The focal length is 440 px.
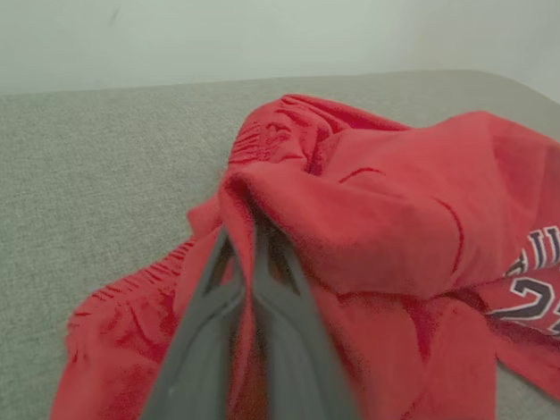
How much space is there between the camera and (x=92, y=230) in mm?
188

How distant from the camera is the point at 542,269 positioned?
0.591ft

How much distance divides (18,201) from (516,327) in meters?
0.228

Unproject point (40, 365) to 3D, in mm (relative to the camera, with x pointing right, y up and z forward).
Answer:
(-79, -52, 138)

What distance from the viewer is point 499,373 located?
0.192 meters

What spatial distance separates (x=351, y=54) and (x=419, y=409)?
512mm

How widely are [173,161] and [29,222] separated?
0.282 ft

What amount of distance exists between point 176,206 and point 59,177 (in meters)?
0.062

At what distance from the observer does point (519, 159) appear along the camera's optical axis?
187mm

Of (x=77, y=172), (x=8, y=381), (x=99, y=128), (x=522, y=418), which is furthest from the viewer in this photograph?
(x=99, y=128)

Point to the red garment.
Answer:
[413, 236]

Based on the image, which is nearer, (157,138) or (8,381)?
(8,381)

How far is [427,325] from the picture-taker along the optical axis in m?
0.159

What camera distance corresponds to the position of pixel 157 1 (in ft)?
1.333

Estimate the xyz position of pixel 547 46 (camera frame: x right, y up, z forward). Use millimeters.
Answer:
(482, 295, 799)

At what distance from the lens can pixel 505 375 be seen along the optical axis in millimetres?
193

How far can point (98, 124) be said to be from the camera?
260 millimetres

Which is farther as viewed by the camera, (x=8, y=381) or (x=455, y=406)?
(x=455, y=406)
